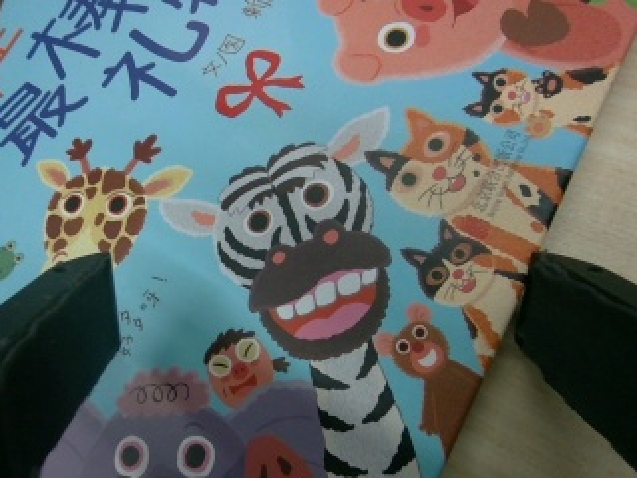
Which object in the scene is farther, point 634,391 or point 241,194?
point 241,194

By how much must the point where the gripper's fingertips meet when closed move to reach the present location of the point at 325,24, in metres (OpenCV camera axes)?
(0.004, -0.062, 0.000)

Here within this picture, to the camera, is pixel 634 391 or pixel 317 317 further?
pixel 317 317

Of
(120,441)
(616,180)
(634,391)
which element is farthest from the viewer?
(616,180)

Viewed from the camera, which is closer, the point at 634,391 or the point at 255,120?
the point at 634,391

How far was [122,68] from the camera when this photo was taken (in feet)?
0.39

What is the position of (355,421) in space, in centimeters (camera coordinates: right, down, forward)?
(0.7, 3.5, 8.3)

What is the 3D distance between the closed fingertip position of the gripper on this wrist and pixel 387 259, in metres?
0.03

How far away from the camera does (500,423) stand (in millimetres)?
96

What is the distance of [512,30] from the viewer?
0.10 m

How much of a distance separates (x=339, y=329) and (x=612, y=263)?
6.5 cm

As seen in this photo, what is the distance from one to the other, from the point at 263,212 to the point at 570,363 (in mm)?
65

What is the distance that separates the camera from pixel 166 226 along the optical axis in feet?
0.33

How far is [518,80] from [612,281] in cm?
4.9

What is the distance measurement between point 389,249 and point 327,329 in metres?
0.02

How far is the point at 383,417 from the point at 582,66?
0.09 m

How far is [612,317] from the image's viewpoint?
6.9 centimetres

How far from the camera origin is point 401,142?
0.10 metres

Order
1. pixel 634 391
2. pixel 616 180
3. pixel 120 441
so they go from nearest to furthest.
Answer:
pixel 634 391 → pixel 120 441 → pixel 616 180

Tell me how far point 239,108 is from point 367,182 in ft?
0.12

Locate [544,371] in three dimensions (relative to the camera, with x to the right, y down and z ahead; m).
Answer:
(0.041, 0.024, 0.082)

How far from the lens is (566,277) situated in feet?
0.25

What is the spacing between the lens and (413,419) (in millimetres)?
83

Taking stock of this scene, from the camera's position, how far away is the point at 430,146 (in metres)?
0.10

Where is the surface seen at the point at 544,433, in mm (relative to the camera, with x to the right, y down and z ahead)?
(47, 41, 95)

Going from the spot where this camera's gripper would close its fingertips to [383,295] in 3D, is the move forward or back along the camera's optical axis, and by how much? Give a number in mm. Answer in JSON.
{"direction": "back", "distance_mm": 23}

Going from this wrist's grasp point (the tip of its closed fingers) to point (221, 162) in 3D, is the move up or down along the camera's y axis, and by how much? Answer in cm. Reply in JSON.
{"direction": "up", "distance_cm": 2.5}
